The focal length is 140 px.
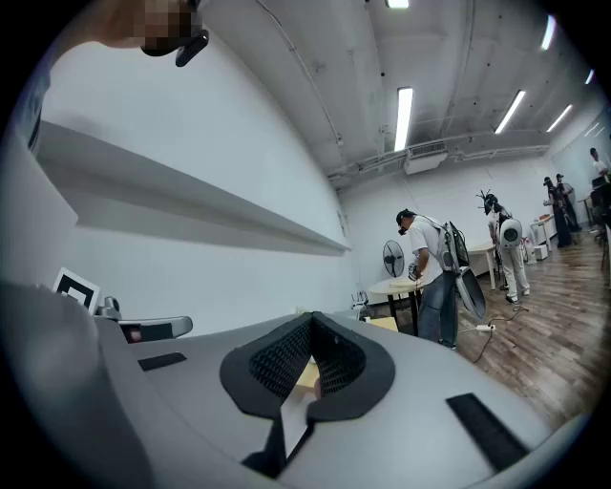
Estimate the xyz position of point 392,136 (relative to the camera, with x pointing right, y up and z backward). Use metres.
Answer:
(1.594, 2.050, -2.156)

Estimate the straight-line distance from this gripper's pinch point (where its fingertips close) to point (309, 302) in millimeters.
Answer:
1116

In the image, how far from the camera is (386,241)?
3071 mm

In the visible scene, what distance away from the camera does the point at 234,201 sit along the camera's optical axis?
52.0 cm

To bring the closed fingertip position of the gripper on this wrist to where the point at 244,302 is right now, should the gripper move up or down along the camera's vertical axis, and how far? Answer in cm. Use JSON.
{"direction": "down", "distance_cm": 21.0}

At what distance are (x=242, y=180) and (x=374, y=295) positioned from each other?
3505 mm

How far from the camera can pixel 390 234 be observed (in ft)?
9.972

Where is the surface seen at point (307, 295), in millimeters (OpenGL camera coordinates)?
(-13, -429, -1139)

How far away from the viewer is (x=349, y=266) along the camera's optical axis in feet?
9.822

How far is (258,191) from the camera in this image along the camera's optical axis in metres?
0.624

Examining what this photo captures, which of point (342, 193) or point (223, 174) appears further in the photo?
point (342, 193)

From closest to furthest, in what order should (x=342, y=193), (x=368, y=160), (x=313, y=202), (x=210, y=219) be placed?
(x=210, y=219)
(x=313, y=202)
(x=368, y=160)
(x=342, y=193)

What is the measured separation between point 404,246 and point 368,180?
1.860 metres

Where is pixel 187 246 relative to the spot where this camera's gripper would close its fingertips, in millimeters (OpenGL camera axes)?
(-416, 40, -307)

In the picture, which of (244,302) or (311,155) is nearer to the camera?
(244,302)

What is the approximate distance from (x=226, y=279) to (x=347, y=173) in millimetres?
3110

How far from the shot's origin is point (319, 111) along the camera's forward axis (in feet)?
4.977

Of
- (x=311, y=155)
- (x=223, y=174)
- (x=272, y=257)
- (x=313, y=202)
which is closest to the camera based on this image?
(x=223, y=174)

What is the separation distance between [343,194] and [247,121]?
3296 millimetres

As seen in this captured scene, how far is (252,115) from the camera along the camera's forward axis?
0.721 metres

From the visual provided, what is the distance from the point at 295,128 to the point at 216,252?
2028 mm

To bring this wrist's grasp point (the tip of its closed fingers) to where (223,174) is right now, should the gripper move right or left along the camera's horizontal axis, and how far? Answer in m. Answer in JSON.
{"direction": "left", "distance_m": 0.303}

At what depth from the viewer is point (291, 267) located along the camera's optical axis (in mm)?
1028

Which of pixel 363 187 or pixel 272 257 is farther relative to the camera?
pixel 363 187

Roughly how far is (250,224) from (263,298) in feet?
1.297

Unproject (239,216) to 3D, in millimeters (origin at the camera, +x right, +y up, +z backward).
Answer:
(-346, 133, -663)

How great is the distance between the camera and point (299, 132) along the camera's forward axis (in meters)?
1.795
